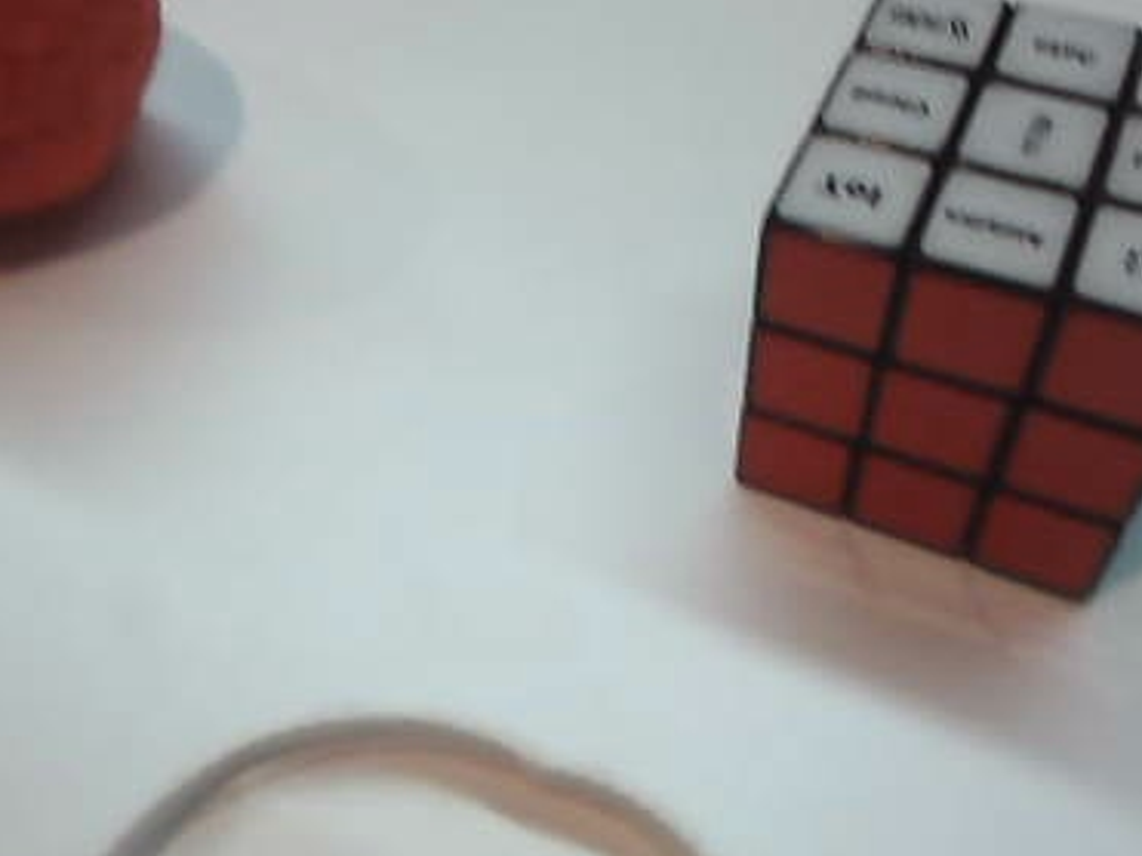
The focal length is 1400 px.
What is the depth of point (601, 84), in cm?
28.7
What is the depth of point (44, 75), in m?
0.23
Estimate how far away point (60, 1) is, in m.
0.23
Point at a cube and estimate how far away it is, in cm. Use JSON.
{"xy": [1001, 235], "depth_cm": 17.8}
